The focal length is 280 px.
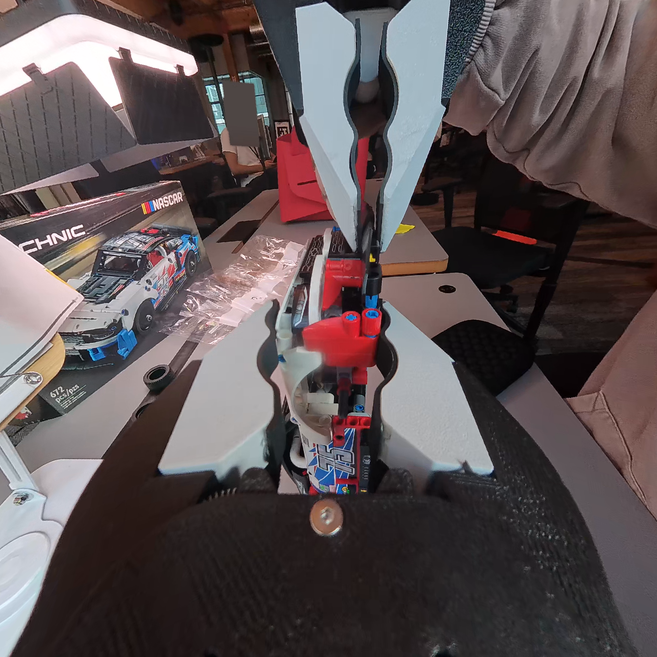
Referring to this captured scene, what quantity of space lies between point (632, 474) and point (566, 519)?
1.182 feet

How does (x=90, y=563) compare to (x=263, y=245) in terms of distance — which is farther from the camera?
(x=263, y=245)

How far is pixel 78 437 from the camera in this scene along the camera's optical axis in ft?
1.292

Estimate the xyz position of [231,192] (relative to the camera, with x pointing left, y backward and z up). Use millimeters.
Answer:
(474, -1343, 663)

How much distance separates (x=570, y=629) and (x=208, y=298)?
2.035 ft

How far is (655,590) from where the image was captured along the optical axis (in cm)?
21.9

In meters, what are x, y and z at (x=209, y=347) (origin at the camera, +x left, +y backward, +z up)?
(0.231, -0.534, -0.036)

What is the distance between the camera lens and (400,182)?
12.4cm

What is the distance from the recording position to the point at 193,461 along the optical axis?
6.3cm

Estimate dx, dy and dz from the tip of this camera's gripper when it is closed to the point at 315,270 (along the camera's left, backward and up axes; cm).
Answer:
(0.6, 2.6, 1.2)

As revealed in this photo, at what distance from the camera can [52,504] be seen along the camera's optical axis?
319mm

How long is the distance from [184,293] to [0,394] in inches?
15.43

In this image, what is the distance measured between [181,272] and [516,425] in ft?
2.096

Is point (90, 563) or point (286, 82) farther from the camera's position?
point (286, 82)

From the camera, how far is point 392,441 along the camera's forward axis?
0.069 metres

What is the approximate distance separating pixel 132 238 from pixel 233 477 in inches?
21.95

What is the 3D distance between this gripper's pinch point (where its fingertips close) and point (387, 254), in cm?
60.6

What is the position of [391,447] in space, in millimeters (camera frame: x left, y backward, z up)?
(-16, -71, -31)

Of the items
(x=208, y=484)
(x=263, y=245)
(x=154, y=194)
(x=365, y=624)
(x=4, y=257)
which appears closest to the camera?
(x=365, y=624)

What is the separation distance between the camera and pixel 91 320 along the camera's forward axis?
1.451 feet

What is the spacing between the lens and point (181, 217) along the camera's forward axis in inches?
22.09

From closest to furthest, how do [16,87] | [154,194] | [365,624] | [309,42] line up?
[365,624] → [309,42] → [16,87] → [154,194]

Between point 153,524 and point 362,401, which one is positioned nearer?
point 153,524

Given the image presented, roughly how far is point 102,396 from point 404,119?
56.5 cm

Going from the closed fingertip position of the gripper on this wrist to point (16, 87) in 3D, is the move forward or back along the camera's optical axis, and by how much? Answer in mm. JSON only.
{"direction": "forward", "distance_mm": 117}

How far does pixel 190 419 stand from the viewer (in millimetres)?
72

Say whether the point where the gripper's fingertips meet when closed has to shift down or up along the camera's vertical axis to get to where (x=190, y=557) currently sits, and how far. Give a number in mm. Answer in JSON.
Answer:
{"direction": "down", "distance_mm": 52}
